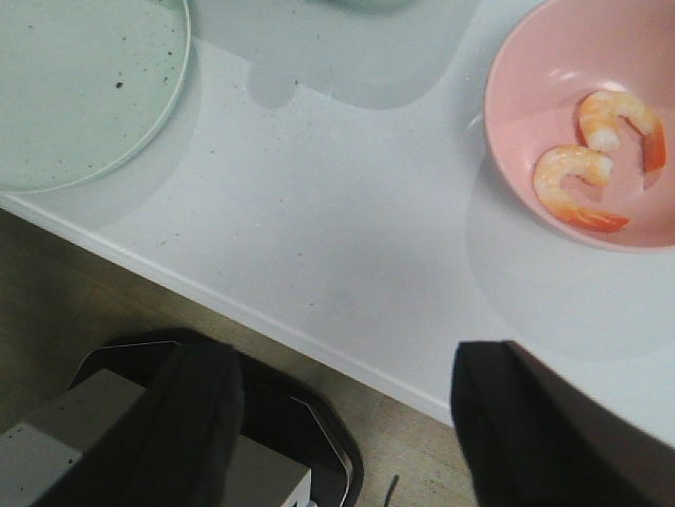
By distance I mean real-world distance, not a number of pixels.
(1) The point at (326, 125) from the point at (480, 373), distance?
Solution: 0.240 m.
(2) How far is the point at (399, 349) from me, looking through this camera?
Solution: 0.286 m.
(3) Distance from camera to the point at (313, 346) minus distance to the point at (480, 373): what is it?
Solution: 0.193 m.
(4) Find the depth of the point at (333, 108).
Solution: 0.317 m.
